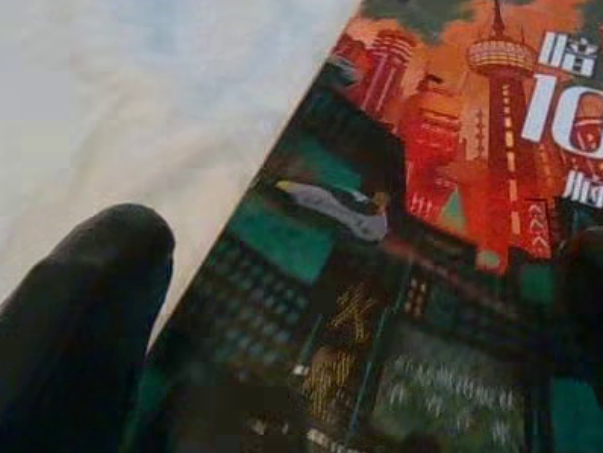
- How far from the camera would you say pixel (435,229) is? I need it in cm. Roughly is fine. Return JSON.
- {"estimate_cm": 13}
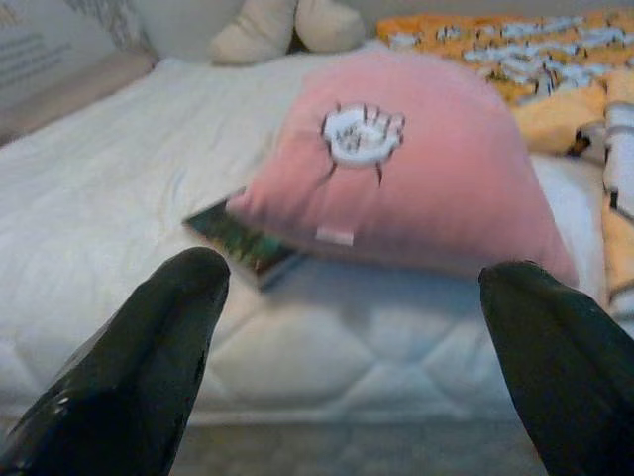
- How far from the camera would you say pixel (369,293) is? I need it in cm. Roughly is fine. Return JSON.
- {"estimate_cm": 36}
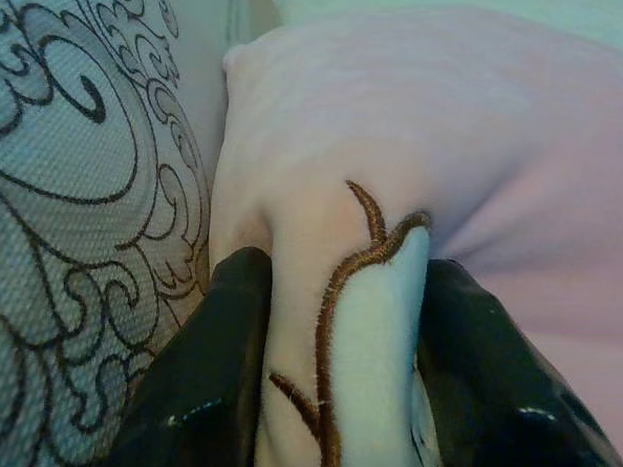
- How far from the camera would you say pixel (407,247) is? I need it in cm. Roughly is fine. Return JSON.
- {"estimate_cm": 7}
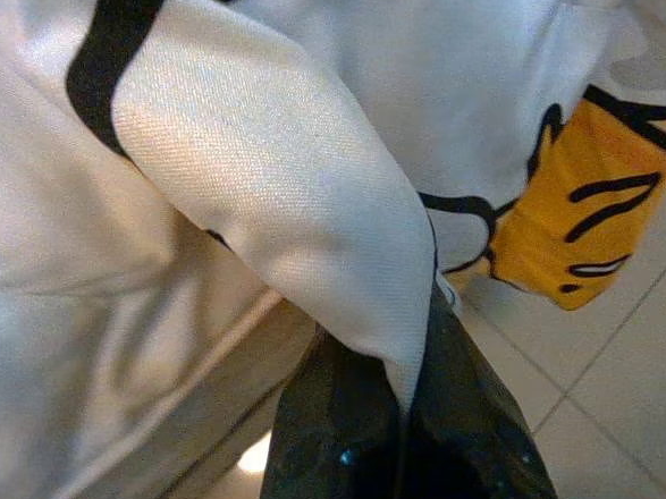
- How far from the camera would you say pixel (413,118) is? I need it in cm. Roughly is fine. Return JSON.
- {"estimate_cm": 10}
